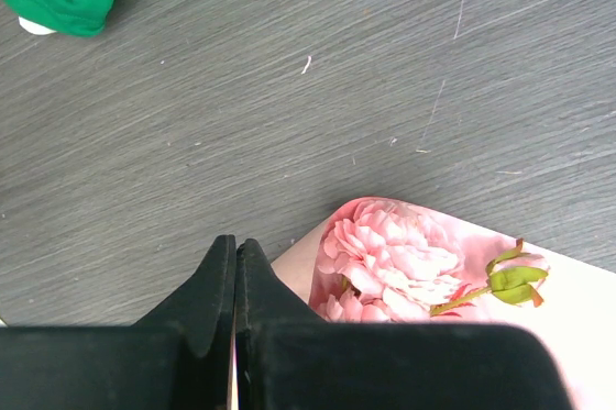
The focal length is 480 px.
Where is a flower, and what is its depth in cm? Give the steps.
Location: (391, 250)
Endpoints: (317, 259), (462, 259)
Size in pixels = 462 - 317 = 145 px
True size ≈ 7.3 cm
Depth = focal length * true size / size in pixels = 480 * 7.3 / 145 = 24.2 cm
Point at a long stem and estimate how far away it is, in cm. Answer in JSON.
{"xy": [481, 291], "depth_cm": 24.4}
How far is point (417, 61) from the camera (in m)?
0.280
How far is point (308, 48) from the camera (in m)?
0.300
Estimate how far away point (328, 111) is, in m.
0.295
